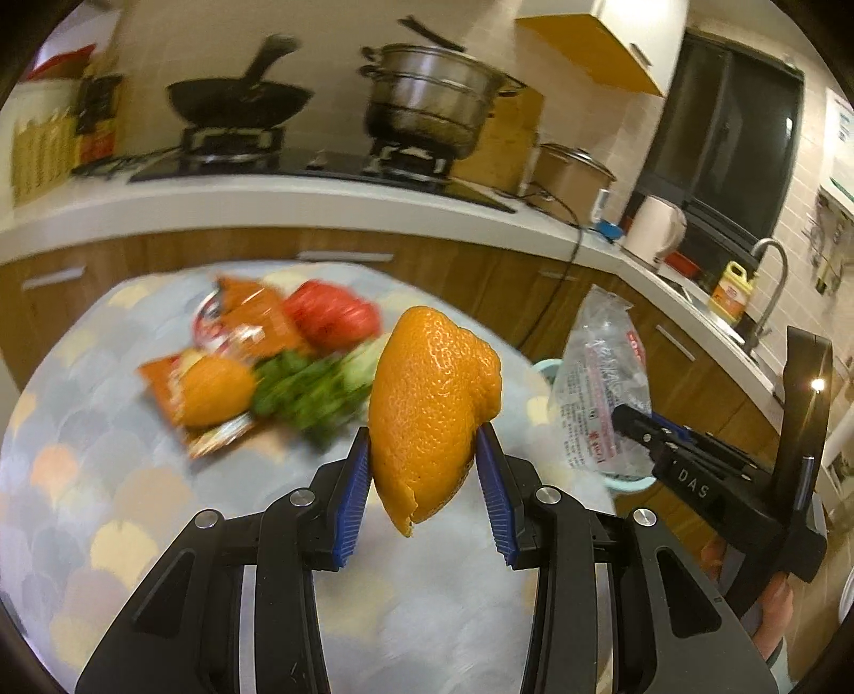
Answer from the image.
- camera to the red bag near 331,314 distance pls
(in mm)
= 262
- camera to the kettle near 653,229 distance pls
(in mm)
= 811
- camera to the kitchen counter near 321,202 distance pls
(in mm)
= 377
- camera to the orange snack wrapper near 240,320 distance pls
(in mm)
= 223
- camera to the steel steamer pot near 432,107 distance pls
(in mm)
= 532
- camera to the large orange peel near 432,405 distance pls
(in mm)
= 105
